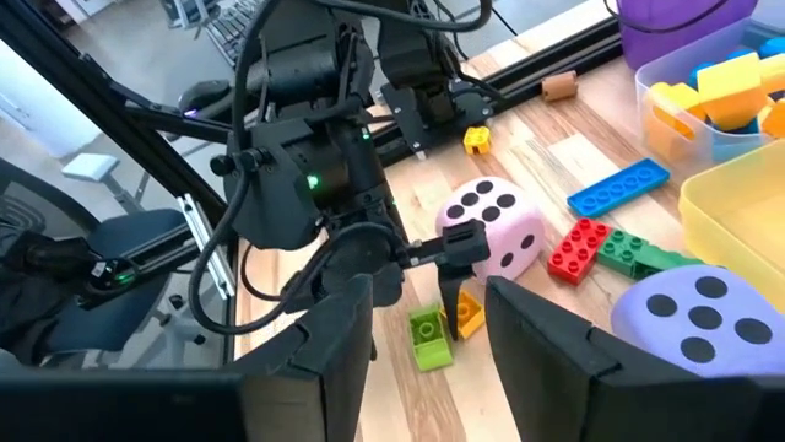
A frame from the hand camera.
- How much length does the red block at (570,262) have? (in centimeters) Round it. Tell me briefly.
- close to 7 centimeters
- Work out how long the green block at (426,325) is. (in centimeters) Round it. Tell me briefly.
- 5 centimeters or so.
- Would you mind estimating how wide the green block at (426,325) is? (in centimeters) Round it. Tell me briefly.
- The green block at (426,325): about 3 centimeters.
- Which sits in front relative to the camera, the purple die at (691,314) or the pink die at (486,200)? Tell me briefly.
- I'd say the purple die.
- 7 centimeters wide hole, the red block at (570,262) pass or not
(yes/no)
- yes
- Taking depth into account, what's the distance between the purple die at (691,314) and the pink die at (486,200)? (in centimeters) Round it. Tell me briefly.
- It comes to 18 centimeters.
